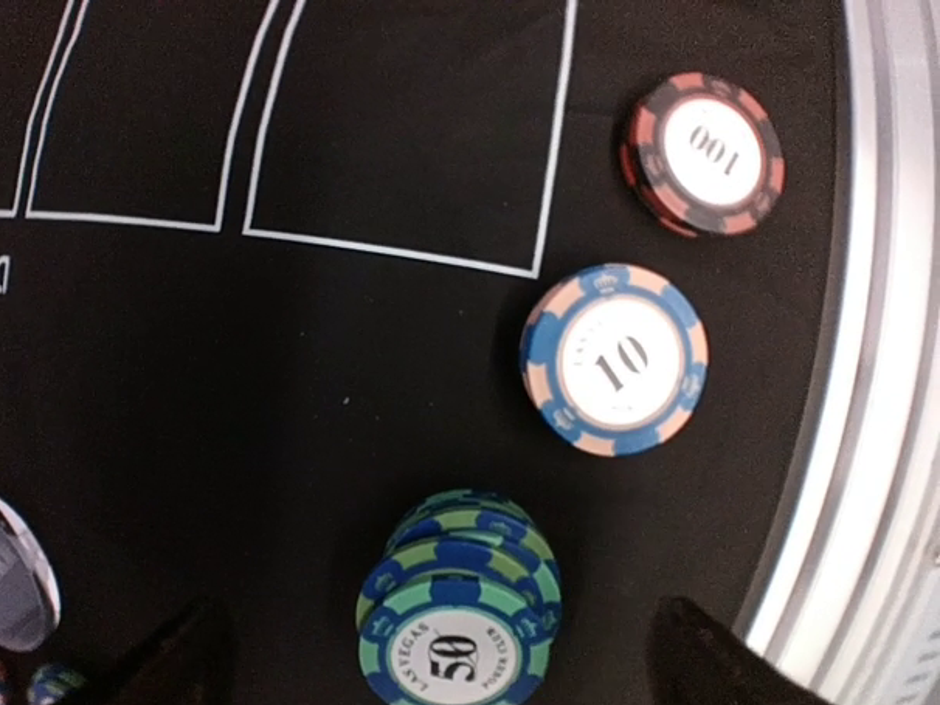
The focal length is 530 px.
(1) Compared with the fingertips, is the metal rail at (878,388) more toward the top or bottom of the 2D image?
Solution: Top
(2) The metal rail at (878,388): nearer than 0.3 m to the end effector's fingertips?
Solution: Yep
